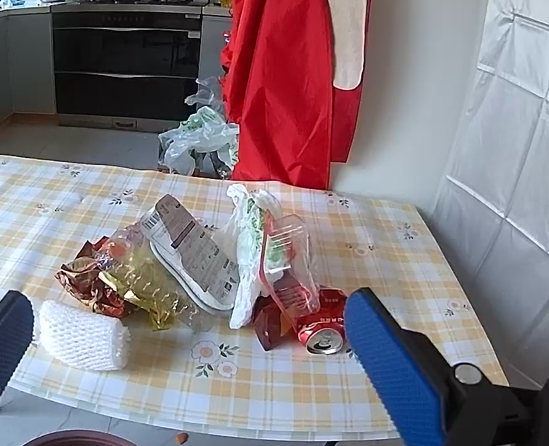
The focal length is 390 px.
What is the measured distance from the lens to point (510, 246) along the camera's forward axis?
791 millimetres

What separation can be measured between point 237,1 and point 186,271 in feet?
2.06

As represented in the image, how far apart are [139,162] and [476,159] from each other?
5.164 feet

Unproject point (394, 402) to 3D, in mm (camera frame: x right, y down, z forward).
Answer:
(33, 47, 91)

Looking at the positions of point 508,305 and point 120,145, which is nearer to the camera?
point 508,305

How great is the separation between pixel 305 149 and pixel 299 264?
0.40 metres

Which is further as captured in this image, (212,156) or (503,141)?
(212,156)

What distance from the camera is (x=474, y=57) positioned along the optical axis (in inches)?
29.87

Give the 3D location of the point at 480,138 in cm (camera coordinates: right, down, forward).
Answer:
(50.1, -18.1, 81.8)

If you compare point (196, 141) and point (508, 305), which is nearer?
point (508, 305)

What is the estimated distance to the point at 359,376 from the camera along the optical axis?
1.671 feet

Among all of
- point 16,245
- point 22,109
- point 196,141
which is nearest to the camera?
point 16,245

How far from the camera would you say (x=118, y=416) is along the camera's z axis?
399mm

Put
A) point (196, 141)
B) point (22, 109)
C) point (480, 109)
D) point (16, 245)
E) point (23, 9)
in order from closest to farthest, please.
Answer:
point (16, 245), point (480, 109), point (196, 141), point (23, 9), point (22, 109)

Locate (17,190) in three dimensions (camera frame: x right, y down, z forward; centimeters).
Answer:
(-55.1, -6.2, 70.6)

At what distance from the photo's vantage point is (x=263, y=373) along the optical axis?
0.49 meters

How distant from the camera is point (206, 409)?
429mm

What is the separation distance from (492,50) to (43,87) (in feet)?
7.59

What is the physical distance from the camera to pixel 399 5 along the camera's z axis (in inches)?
27.20

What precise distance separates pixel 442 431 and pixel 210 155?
1.49 meters

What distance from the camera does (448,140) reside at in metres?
0.87

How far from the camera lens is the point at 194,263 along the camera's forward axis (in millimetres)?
509

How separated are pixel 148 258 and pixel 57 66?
6.671 feet
